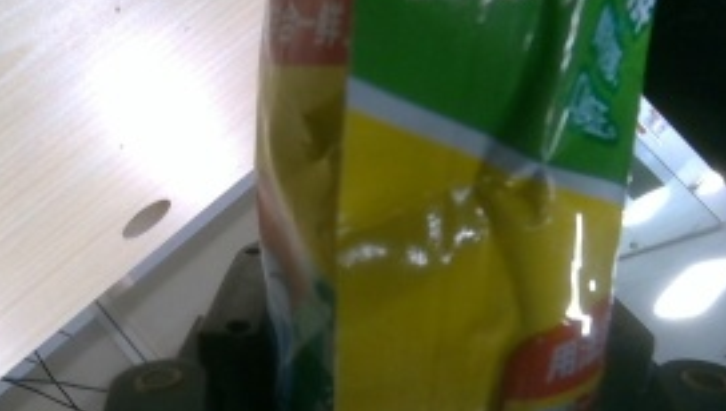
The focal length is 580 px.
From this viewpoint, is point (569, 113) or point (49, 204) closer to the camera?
point (569, 113)

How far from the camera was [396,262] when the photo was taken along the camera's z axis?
6.0 centimetres

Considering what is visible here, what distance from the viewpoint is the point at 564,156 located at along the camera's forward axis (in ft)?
0.204

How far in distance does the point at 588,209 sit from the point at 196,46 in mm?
327

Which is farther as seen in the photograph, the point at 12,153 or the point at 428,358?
the point at 12,153

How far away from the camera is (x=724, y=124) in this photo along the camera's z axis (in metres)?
1.451

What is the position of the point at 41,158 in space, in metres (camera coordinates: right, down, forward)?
(-0.183, -0.026, 0.324)

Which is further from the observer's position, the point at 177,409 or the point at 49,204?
the point at 49,204

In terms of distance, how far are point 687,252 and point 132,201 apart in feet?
9.172

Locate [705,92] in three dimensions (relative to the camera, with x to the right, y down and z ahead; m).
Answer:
(0.831, -0.274, 1.451)

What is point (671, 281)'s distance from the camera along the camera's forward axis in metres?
2.757

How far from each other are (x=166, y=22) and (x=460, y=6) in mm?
290

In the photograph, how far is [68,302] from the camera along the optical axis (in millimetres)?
540

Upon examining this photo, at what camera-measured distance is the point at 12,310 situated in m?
0.460

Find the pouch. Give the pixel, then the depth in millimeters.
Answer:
[447, 254], 61 millimeters

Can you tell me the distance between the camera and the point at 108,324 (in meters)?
2.154

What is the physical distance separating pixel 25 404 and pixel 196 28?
85.53 inches

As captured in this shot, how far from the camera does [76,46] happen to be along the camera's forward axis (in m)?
0.274
